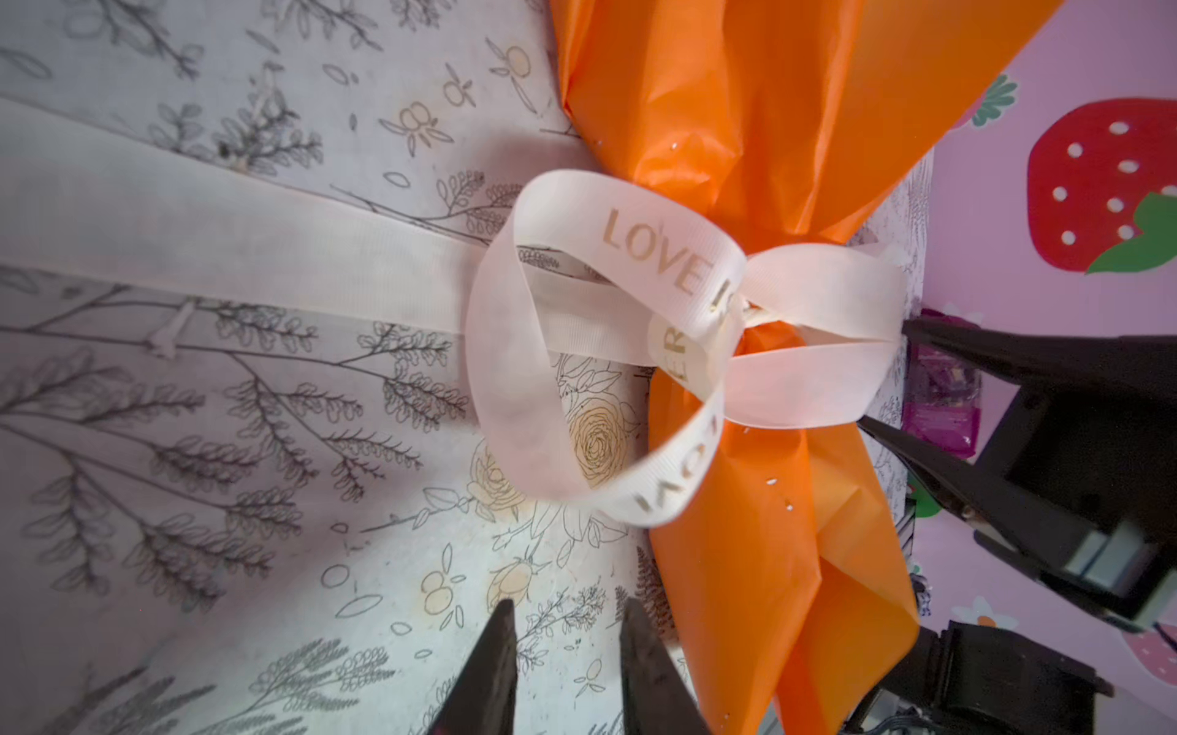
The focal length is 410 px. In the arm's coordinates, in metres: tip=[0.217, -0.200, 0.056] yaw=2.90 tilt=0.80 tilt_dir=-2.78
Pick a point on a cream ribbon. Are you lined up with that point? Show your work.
Cream ribbon: pixel (112, 210)
Where the gripper would land if lowered straight down: (467, 549)
Gap right in the picture ≈ -0.073 m
Gap up in the picture ≈ 0.082 m
Picture right, in the arm's axes = (cos(yaw), sin(yaw)) = (cos(2.90), sin(2.90)) = (-0.971, 0.239)
Picture up, in the arm's axes = (-sin(yaw), cos(yaw)) = (-0.239, -0.971)
Move = gap right * picture right + gap up * picture up = -0.073 * (-0.971, 0.239) + 0.082 * (-0.239, -0.971) = (0.051, -0.097) m
Goal = tip + move = (0.217, -0.200) + (0.051, -0.097) = (0.268, -0.297) m
Distance to move = sqrt(0.051^2 + (-0.097)^2) = 0.110 m
Lined up (within 0.02 m)? 0.110 >= 0.02, so no
